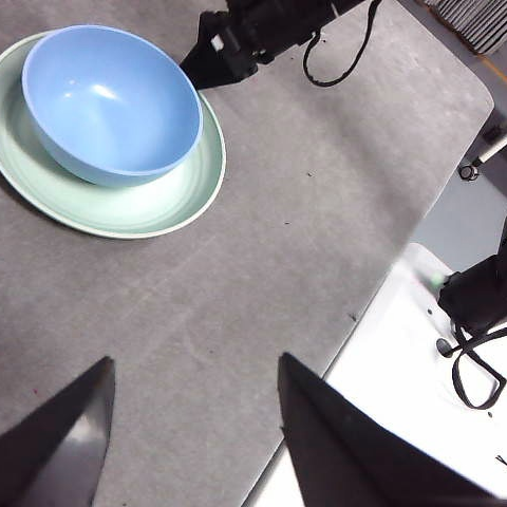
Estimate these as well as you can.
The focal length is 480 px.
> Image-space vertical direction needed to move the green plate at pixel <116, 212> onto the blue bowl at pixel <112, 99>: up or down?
up
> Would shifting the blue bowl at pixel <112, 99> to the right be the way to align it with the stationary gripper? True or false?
true
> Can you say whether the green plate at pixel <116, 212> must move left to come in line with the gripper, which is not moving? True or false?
false
